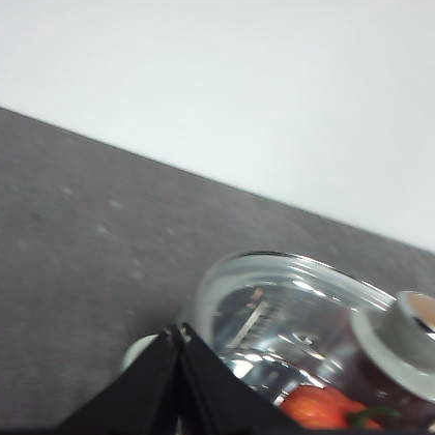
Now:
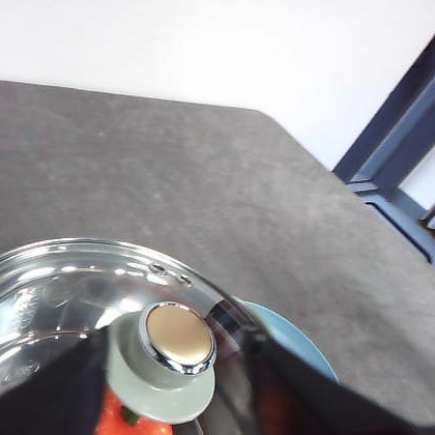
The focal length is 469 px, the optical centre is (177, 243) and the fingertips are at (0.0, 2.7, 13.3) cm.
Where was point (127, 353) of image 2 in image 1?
[381, 334]
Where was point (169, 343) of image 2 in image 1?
[431, 318]
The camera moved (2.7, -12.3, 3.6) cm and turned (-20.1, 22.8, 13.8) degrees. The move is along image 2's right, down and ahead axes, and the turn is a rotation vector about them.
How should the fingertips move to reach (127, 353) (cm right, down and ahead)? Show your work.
Match in image 1: (381, 334)
Lens distortion: small
With the camera's turn undone = (381, 334) rotated by (20.1, -22.8, -13.8) degrees = (178, 141)
Parallax in y = 141 - 353 = -212 px
Pixels from centre = 141 - 243 = -102 px
Depth = (focal length * move down - pixels from centre * move ahead) / parallax = (469 * (-12.3) - (-102) * 3.6) / (-212) = (-5768.7 - (-367.2)) / (-212) = -5401.5 / (-212) = 25.5 cm
Right of the camera = (x - centre x) * depth / focal length = (127 - 177) * 25.5 / 469 = -2.7 cm
Down from the camera = (y - centre y) * depth / focal length = (353 - 243) * 25.5 / 469 = 6.0 cm
From the fingertips = (right, down, depth) - fingertips = (-2.7, 6.0, 25.5) - (0.0, 2.7, 13.3) = (-2.7, 3.3, 12.2) cm
Between the fingers? no
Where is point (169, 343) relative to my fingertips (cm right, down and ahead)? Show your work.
Match in image 1: (431, 318)
Lens distortion: small
With the camera's turn undone = (431, 318) rotated by (20.1, -22.8, -13.8) degrees = (217, 116)
Parallax in y = 116 - 343 = -227 px
Pixels from centre = 116 - 243 = -127 px
Depth = (focal length * move down - pixels from centre * move ahead) / parallax = (469 * (-12.3) - (-127) * 3.6) / (-227) = (-5768.7 - (-457.2)) / (-227) = -5311.5 / (-227) = 23.4 cm
Right of the camera = (x - centre x) * depth / focal length = (169 - 177) * 23.4 / 469 = -0.4 cm
Down from the camera = (y - centre y) * depth / focal length = (343 - 243) * 23.4 / 469 = 5.0 cm
From the fingertips = (right, down, depth) - fingertips = (-0.4, 5.0, 23.4) - (0.0, 2.7, 13.3) = (-0.4, 2.3, 10.1) cm
Between the fingers? no
